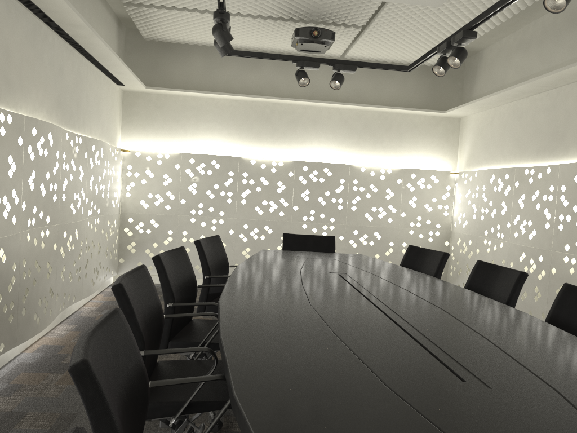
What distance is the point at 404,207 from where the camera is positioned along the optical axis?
5.47 meters

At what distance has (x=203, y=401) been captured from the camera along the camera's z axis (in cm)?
163

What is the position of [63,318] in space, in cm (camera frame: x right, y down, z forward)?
(-171, 78, 380)

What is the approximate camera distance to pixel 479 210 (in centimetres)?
492

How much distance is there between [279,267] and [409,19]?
7.86ft

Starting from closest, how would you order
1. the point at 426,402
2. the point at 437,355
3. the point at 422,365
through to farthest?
the point at 426,402
the point at 422,365
the point at 437,355

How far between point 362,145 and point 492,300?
3.53 metres

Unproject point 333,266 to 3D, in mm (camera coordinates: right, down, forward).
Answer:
(265, 295, 2924)

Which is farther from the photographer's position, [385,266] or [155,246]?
[155,246]

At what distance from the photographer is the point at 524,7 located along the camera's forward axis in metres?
3.57

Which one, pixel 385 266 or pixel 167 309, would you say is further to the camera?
pixel 385 266

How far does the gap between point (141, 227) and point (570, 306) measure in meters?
4.12

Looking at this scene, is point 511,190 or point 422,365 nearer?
point 422,365

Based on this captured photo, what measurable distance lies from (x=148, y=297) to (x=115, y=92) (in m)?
3.62

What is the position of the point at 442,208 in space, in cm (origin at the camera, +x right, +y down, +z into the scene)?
(170, -8, 552)

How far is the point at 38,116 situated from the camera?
3109 mm

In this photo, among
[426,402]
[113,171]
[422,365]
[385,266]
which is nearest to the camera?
[426,402]

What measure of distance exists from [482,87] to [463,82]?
0.48 meters

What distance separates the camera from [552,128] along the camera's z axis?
3.96 m

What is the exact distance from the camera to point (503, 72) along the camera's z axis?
476cm

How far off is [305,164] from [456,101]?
1879 mm

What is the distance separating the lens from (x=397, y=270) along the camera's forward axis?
2924 mm

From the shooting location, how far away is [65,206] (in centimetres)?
348
